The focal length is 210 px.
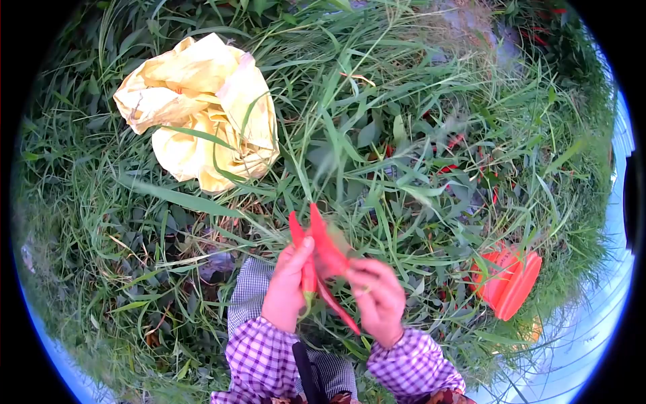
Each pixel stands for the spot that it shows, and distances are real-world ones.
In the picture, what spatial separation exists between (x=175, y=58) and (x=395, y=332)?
1.630ft

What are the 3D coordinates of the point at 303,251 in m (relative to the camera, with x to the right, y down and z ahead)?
(-0.030, 0.067, 0.279)

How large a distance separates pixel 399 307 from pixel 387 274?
4.8cm

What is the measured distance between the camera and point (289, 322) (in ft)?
0.847

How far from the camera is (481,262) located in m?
0.343

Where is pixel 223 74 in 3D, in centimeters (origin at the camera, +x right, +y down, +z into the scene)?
(-14.7, -18.5, 23.0)

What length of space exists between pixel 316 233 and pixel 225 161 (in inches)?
8.16

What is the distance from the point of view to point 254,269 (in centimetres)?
43.8

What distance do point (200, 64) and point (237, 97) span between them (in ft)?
0.266

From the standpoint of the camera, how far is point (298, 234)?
0.317m

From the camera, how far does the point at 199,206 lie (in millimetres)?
204

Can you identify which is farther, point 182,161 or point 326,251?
point 182,161

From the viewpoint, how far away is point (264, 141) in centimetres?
36.1

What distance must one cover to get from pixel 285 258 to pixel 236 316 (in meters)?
0.207

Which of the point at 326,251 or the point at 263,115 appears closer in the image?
the point at 326,251

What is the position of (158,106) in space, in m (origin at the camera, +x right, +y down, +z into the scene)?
(-0.240, -0.138, 0.199)

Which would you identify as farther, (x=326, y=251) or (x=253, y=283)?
(x=253, y=283)

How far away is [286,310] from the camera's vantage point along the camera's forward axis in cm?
25.7

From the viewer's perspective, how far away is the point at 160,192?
18.3 cm

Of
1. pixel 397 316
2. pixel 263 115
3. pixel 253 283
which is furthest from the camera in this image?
pixel 253 283

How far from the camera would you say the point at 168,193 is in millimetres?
187

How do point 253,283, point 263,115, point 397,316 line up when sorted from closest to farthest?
point 397,316 → point 263,115 → point 253,283

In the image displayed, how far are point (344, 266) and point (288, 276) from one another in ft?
0.263
